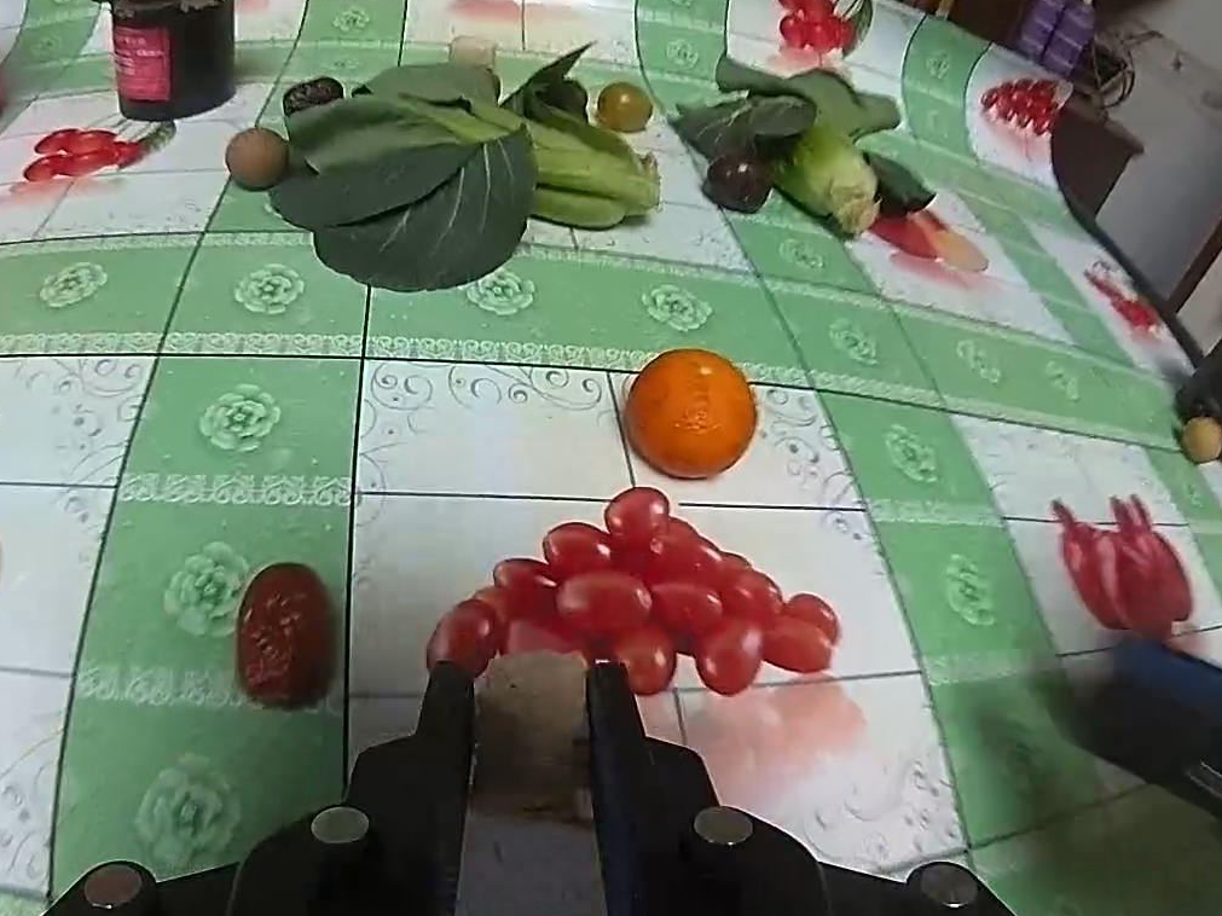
In a camera coordinate system whose z axis points into the scene, would the tan block @ (531, 731) sit at a higher z than the bok choy? -> no
After turning this image a quarter turn counterclockwise, is the orange @ (691, 413) below or above the dark jar? -> above
Sliding a ruler held flat across the picture from its top edge downward, which of the brown fruit @ (256, 157) or the red date does the ruler reach first? -> the brown fruit
Reading the image from its top edge downward, does the orange @ (691, 413) come after the bok choy? -> yes
Would tapping the bok choy from the right move it closer to the middle of the image? -> yes
In a horizontally flipped copy of this photo, which side would the orange @ (691, 413) be on compared with the red date, left or right? -> left
